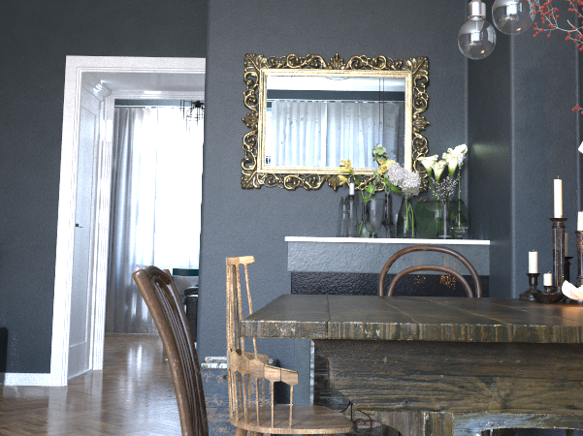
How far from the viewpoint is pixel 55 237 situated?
237 inches

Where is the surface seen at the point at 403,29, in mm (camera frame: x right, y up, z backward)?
(639, 1080, -4861)

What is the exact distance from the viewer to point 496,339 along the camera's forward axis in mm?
1510

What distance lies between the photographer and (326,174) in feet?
15.7

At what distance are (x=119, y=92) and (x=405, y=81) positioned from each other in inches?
118

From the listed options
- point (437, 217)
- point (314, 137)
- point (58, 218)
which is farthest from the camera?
point (58, 218)

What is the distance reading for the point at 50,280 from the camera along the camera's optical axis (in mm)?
5996

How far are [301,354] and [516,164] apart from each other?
139 cm

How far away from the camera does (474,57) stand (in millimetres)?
2431

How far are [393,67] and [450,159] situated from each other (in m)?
0.65

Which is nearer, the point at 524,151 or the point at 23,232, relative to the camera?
the point at 524,151

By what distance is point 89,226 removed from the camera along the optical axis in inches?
265

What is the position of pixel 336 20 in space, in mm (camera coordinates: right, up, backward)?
(256, 1131, -4876)

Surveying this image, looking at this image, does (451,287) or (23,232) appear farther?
(23,232)

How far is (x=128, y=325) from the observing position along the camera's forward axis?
10515mm

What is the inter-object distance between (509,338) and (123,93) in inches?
231

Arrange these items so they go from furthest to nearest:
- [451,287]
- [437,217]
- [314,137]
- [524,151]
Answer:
1. [314,137]
2. [437,217]
3. [451,287]
4. [524,151]

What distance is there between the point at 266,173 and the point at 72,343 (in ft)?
7.89

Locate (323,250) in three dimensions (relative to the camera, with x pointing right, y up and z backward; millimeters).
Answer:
(157, -157, -4197)

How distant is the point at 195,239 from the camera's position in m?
10.5

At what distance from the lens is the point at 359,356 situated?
1.69m

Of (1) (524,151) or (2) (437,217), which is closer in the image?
(1) (524,151)

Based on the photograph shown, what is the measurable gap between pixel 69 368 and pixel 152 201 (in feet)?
14.8
